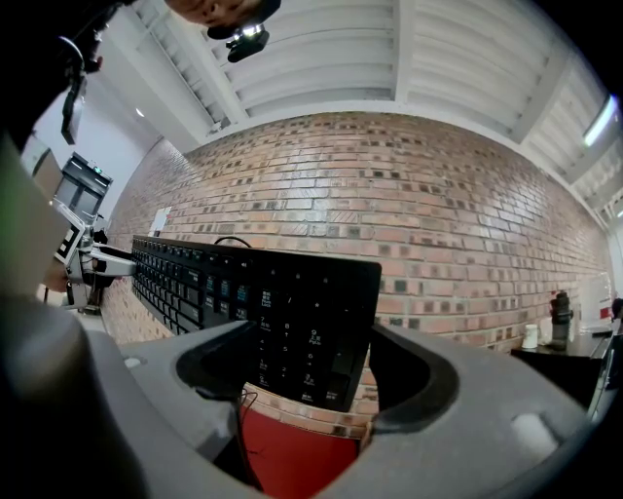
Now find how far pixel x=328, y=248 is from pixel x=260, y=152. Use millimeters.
My estimate is 789 millimeters.
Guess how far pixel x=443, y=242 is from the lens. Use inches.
Roughly 17.5 inches from the viewpoint.
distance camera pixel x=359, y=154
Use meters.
Pixel x=359, y=154 sits about 0.646 meters away.
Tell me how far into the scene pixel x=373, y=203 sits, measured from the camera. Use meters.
Estimated at 0.548 meters.
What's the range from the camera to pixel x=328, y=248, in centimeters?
It's about 52.7 centimeters away.
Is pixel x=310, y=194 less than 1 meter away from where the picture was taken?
yep
